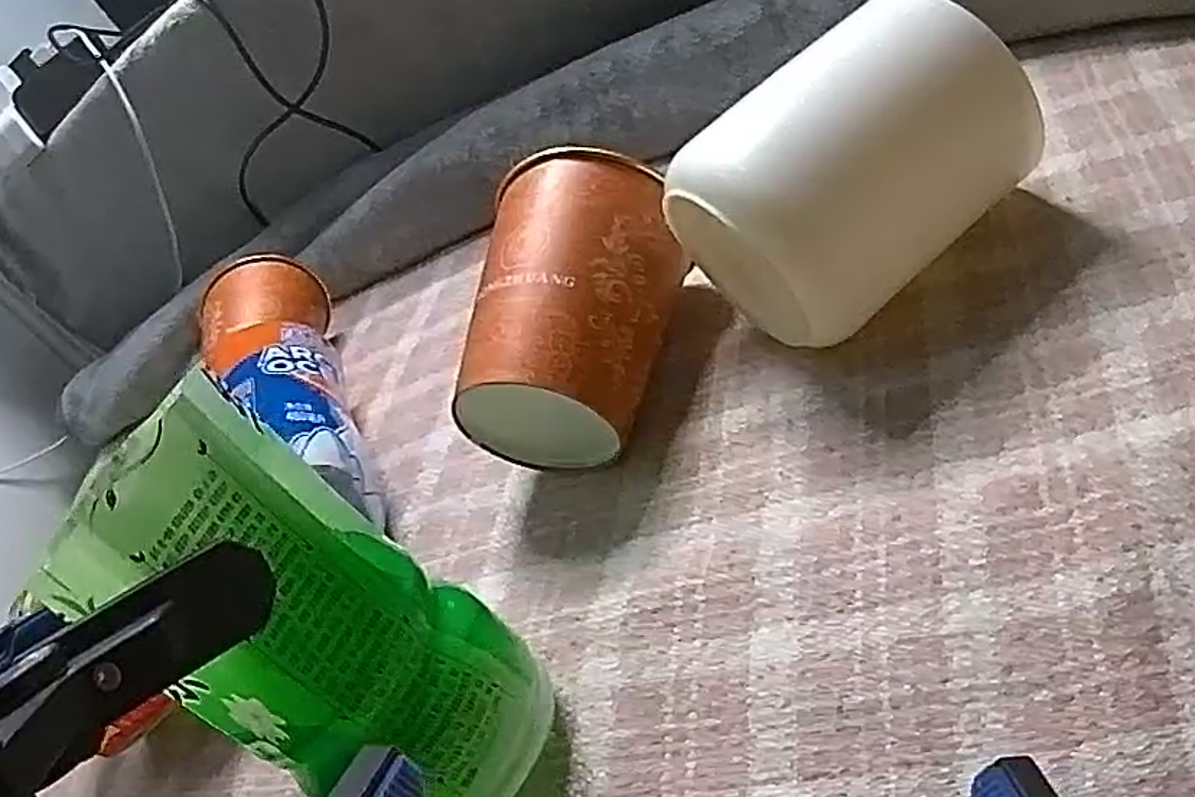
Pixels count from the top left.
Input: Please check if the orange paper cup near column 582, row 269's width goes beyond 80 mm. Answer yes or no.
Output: No
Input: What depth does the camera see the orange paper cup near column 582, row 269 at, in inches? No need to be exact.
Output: 10 in
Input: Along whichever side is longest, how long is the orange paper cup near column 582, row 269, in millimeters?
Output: 99 mm
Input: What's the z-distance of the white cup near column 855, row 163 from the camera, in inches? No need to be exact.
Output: 8 in
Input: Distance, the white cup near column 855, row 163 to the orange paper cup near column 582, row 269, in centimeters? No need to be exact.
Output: 8 cm
